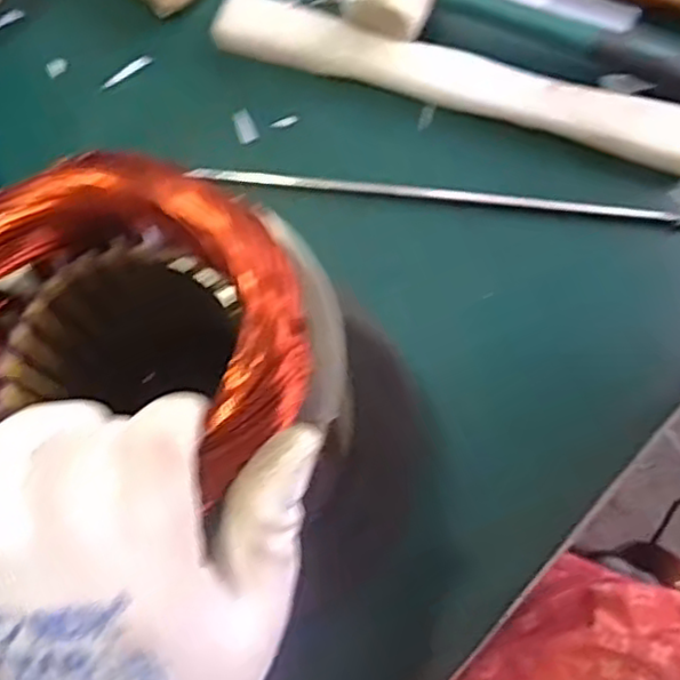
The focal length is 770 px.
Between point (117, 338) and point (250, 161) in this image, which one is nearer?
point (117, 338)

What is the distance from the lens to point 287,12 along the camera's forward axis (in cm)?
46.7

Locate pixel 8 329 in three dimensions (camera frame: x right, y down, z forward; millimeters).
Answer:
(-123, -4, 289)

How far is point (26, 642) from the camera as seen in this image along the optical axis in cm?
21.4

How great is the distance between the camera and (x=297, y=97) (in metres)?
0.47

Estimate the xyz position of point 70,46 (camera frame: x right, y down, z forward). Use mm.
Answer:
(-178, -194, 501)

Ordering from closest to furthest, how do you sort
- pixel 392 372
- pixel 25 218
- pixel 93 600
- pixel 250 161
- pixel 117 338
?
pixel 93 600, pixel 25 218, pixel 117 338, pixel 392 372, pixel 250 161

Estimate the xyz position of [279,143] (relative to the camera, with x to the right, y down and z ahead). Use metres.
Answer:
(-0.037, -0.120, 0.466)

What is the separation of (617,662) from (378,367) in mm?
251

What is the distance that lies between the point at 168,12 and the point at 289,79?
9.3cm

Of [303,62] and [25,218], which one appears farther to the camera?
[303,62]

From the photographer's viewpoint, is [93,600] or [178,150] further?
[178,150]

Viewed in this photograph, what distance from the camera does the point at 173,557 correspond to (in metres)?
0.21

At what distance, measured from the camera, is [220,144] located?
469mm

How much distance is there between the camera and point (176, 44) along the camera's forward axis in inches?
19.25

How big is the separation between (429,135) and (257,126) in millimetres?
106

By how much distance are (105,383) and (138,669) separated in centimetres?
16.5

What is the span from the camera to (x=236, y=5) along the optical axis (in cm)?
47.0

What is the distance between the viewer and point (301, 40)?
0.47 metres

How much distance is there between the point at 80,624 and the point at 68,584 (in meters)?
0.01

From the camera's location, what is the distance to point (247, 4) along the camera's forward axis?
47.0cm

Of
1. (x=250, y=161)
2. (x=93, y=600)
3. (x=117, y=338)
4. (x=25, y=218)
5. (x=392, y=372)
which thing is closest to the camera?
(x=93, y=600)

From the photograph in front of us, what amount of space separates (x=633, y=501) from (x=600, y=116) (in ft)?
2.66
